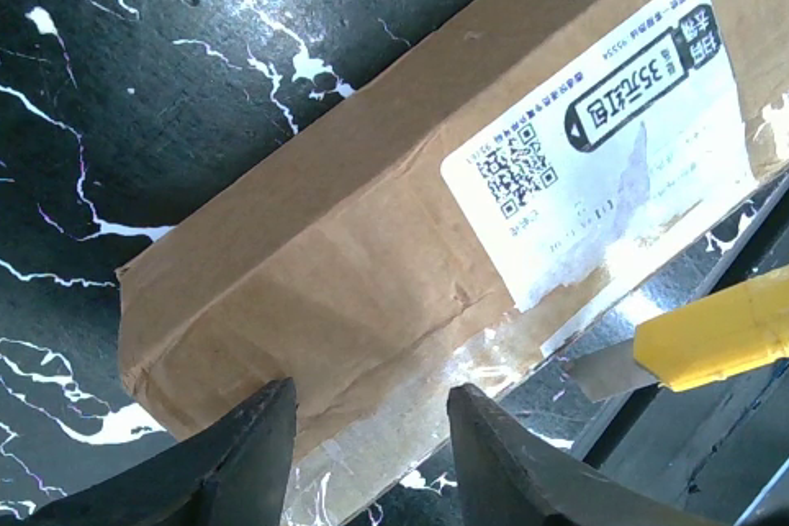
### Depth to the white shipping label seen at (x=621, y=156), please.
15.3cm

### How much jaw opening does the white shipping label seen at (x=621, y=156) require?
7.5cm

